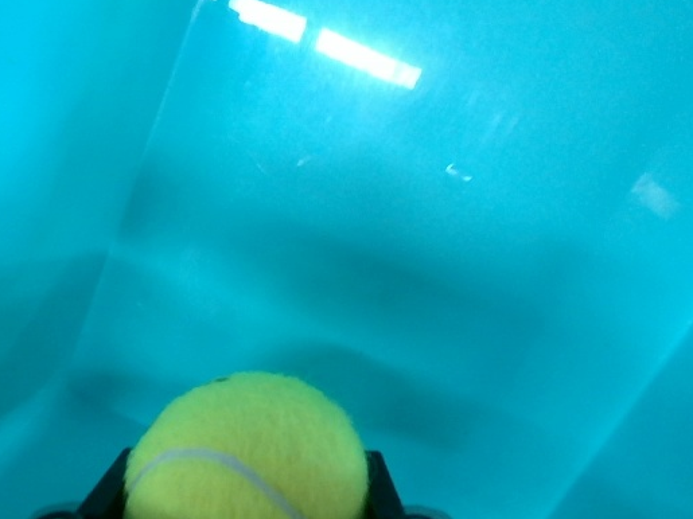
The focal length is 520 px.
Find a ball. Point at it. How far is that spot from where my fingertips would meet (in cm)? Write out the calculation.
Where the fingertips would meet: pixel (255, 475), depth ~ 16.4 cm
Ball: pixel (246, 477), depth ~ 11.9 cm
Ahead = object depth - fingertip depth = 11.9 - 16.4 = -4.5 cm
Right of the fingertips ~ 0.1 cm
Down from the fingertips ~ -1.6 cm
Total distance = sqrt(ahead**2 + right**2 + down**2) = sqrt((-4.5)**2 + 0.1**2 + (-1.6)**2) = 4.8 cm
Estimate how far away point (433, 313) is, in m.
0.206
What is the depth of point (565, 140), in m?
0.184
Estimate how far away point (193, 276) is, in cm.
20.6
